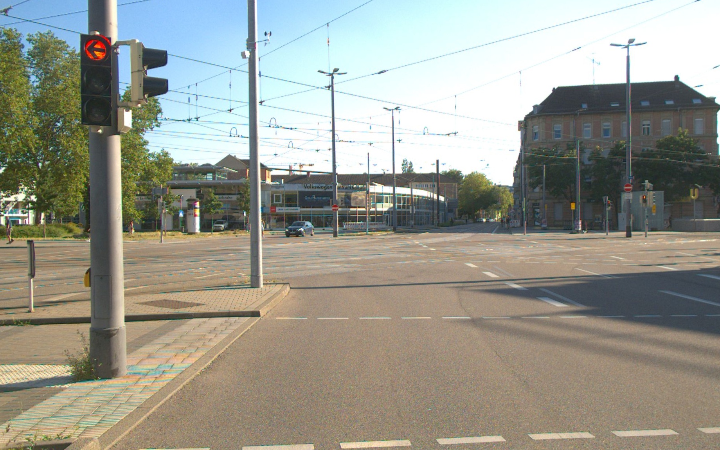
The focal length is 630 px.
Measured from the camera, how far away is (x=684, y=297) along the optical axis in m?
13.5

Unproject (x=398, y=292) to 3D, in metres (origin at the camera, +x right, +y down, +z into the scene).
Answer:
(0.87, 1.43, 14.08)

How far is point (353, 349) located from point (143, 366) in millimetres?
2405

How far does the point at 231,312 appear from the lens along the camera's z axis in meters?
10.2

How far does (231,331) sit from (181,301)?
9.55 ft

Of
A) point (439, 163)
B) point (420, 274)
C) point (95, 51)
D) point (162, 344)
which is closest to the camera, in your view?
point (95, 51)

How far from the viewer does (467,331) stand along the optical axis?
9190mm

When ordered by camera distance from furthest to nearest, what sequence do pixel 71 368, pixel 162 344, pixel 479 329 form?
pixel 479 329
pixel 162 344
pixel 71 368

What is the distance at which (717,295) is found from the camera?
1413 centimetres

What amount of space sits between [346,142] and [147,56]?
2626cm

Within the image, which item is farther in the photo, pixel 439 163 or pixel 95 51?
pixel 439 163

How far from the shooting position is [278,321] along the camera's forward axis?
9.88 metres

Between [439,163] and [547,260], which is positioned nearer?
[547,260]

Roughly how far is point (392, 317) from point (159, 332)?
3.72 meters

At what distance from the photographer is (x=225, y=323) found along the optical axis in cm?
954

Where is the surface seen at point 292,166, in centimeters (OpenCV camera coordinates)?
(-599, -500, 5631)

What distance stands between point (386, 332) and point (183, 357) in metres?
3.03

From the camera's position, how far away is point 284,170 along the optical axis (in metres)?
56.1

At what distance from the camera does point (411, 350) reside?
25.3ft

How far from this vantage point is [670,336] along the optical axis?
882 cm

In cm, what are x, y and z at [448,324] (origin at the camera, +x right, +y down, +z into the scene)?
(138, 149, 985)

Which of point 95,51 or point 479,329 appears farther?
point 479,329

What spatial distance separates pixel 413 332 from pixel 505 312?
9.81ft
